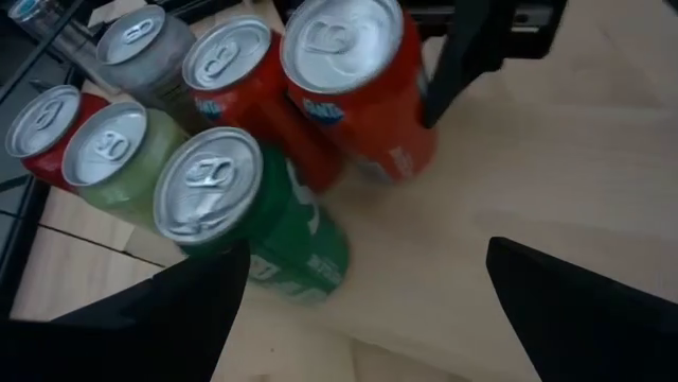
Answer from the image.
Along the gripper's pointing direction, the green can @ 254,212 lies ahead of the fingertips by 0.03 meters.
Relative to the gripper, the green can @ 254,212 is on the left.
